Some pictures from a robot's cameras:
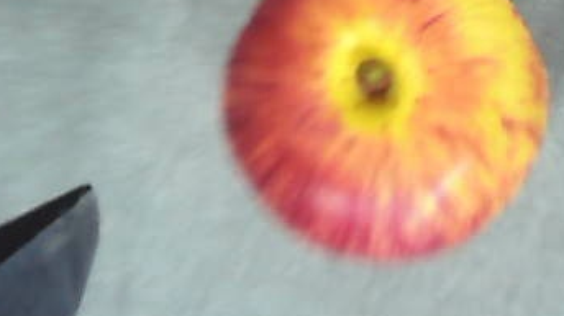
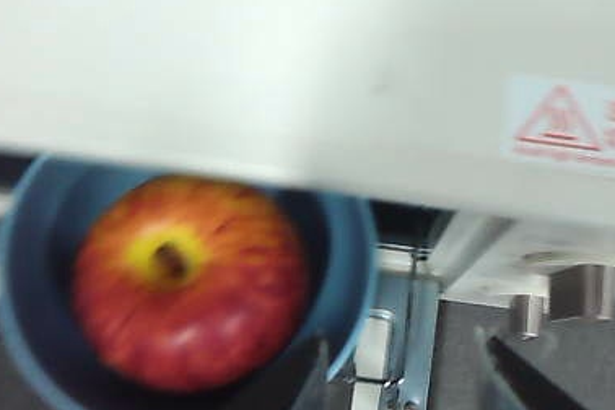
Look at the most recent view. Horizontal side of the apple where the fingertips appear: right
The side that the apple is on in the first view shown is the right.
